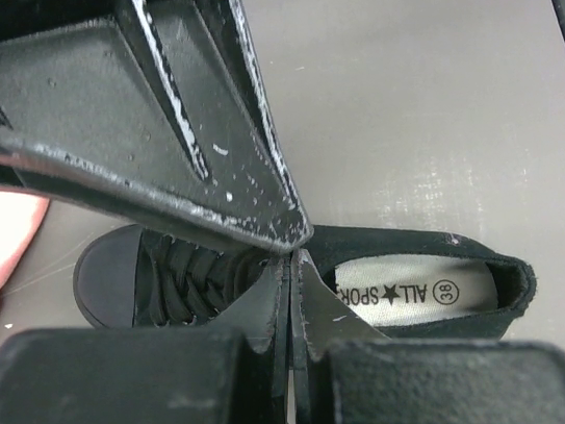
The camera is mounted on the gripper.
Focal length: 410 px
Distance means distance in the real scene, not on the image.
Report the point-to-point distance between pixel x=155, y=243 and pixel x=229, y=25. That's roughly 6.2 in.
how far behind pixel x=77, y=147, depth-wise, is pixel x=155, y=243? About 5.6 in further away.
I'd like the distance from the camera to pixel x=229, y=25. 3.9 in.
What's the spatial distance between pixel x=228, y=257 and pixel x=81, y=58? Estimated: 5.4 in.
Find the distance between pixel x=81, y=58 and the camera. Around 3.6 in.
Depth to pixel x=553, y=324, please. 8.3 in from the camera.
